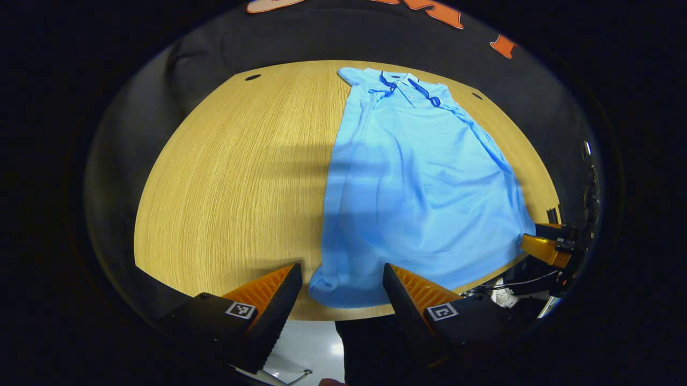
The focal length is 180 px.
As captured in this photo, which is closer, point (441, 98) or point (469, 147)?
point (469, 147)

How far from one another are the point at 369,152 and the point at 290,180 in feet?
0.358

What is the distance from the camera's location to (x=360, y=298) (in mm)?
145

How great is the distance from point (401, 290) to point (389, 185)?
0.441 ft

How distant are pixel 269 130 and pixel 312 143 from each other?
8.2 cm

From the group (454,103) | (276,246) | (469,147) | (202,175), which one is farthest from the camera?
(454,103)

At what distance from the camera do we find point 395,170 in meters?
0.207

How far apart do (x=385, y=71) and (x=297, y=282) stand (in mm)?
637

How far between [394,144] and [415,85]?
1.002 feet

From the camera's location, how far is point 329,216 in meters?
0.179

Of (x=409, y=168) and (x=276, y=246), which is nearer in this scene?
(x=276, y=246)

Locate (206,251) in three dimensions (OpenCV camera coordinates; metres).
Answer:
(-0.165, 0.074, 0.151)

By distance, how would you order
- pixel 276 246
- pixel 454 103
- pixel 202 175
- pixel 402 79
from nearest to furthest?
pixel 276 246, pixel 202 175, pixel 454 103, pixel 402 79

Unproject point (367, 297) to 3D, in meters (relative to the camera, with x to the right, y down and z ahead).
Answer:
(0.025, 0.114, 0.145)

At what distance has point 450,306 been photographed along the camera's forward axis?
0.201 feet

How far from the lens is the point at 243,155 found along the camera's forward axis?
211 mm

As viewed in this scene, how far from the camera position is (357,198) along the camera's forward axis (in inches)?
7.40

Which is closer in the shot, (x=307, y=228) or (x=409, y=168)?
(x=307, y=228)

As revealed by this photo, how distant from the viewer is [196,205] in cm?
17.3

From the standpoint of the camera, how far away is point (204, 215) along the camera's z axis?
0.169 m

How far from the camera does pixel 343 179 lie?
0.197 m

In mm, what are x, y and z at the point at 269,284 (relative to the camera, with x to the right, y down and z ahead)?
(-54, 73, 103)

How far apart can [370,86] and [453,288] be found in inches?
16.84
